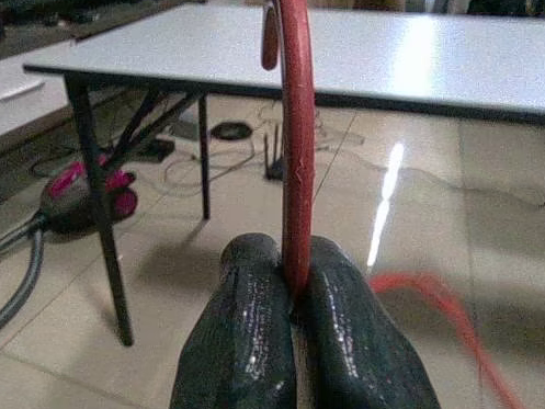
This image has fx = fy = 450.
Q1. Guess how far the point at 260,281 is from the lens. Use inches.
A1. 2.8 in

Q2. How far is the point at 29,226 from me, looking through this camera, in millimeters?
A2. 1333 mm

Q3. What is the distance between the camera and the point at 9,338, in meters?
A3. 1.059 m

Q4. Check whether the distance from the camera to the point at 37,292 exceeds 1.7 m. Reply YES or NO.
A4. NO

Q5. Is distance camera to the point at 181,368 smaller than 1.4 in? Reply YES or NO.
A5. NO

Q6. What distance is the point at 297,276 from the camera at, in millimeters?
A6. 75 mm

